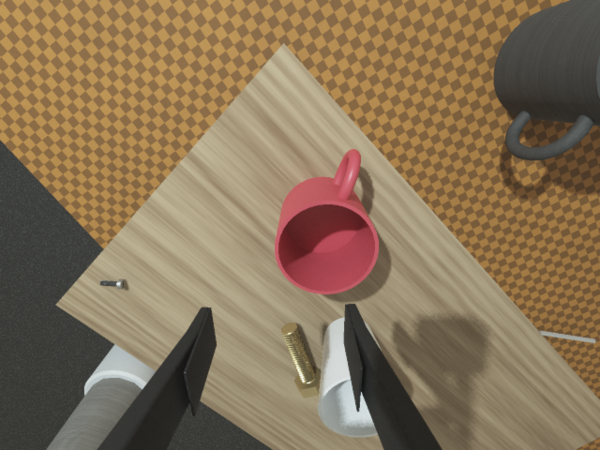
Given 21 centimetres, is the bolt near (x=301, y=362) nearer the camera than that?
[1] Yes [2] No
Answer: [2] No
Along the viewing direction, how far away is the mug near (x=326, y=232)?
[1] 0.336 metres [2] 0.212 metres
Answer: [1] 0.336 metres
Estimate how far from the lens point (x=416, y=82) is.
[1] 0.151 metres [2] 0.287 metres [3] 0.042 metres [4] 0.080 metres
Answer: [2] 0.287 metres
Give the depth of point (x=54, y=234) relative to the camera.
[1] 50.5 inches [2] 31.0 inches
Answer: [1] 50.5 inches
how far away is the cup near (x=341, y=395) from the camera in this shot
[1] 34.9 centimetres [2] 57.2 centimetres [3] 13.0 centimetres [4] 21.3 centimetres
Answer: [1] 34.9 centimetres
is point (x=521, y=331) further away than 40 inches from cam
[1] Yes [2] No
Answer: [2] No
